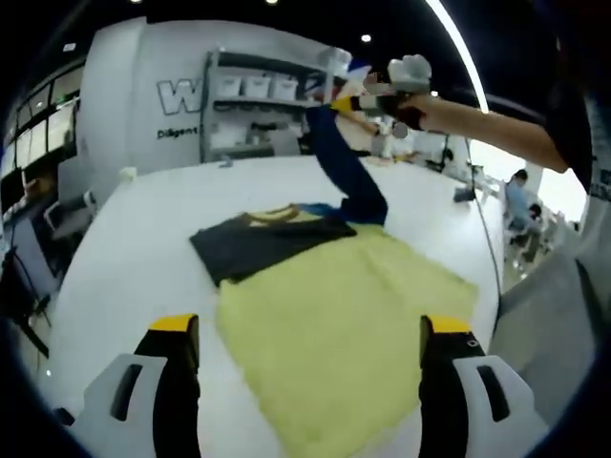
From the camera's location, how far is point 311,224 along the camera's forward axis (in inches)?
16.14

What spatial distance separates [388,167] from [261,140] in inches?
60.58

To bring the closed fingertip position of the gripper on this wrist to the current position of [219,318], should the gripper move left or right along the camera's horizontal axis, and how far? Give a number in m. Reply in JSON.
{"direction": "left", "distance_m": 0.102}

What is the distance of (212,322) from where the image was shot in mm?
195

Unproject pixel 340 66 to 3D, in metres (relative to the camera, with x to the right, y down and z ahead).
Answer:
(0.440, -2.381, 2.235)

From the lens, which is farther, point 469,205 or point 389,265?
point 469,205

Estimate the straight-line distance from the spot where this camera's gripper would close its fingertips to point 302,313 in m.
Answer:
0.109

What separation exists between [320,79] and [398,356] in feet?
11.233

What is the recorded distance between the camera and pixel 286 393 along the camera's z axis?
136 mm

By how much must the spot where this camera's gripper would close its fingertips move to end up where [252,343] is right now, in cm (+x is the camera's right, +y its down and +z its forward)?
(-5.7, 6.6, 5.5)

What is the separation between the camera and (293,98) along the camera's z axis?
2137mm

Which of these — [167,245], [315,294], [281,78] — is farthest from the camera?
[281,78]

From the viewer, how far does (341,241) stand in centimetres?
37.3

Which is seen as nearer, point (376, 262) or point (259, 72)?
point (376, 262)

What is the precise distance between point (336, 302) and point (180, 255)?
0.257 metres

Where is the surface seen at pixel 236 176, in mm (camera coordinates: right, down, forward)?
(-279, -198, 715)

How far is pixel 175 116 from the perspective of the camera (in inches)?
71.01

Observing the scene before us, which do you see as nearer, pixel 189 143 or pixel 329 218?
pixel 329 218

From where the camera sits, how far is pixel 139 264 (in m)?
0.245

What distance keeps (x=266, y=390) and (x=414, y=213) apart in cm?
59.7

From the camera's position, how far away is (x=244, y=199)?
1.693ft

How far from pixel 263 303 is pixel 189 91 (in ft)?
9.120

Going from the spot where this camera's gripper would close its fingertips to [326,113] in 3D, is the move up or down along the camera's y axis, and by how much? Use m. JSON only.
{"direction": "up", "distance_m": 0.274}

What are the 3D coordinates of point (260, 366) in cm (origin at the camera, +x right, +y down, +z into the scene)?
(-4.8, 13.1, 15.7)

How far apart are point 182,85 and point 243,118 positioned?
1031 millimetres

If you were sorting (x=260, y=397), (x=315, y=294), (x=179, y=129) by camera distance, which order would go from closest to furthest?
(x=260, y=397), (x=315, y=294), (x=179, y=129)

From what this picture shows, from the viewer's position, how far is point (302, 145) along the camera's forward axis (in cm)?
251.9
